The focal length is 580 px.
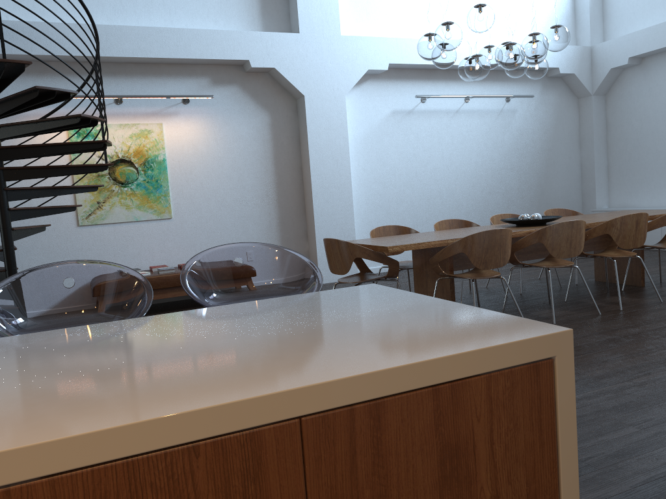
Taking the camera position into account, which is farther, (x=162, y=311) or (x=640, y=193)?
(x=640, y=193)

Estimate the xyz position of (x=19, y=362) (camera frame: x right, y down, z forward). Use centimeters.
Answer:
(-70, 25, 129)

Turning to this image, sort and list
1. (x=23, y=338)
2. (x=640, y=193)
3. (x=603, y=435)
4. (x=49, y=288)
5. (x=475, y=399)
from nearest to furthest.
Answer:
(x=475, y=399), (x=23, y=338), (x=49, y=288), (x=603, y=435), (x=640, y=193)

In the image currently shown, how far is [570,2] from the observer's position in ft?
32.2

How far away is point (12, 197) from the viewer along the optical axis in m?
5.36

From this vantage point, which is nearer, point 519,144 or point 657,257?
point 657,257

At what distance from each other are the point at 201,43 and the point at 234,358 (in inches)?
263

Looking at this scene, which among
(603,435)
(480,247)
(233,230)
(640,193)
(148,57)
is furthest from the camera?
(640,193)

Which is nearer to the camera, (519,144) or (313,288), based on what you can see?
(313,288)

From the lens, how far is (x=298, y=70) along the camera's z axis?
25.0 ft

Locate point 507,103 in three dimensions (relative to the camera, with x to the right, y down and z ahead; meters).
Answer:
(2.84, -2.38, 9.39)

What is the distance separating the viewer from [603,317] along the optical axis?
4830mm

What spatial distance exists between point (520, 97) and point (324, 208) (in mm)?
4069

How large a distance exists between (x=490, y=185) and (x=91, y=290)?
810 cm

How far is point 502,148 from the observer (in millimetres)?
9395

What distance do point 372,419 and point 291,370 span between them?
0.56 ft

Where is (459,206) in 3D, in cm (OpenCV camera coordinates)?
(200, -68, 912)

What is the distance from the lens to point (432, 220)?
29.3ft

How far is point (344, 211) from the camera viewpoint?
7.99 metres

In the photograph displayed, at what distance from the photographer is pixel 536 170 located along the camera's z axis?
9.70 metres

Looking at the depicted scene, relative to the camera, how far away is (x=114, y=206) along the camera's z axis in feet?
23.2

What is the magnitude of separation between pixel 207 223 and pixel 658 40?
7.09 m

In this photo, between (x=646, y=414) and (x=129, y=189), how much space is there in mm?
6111
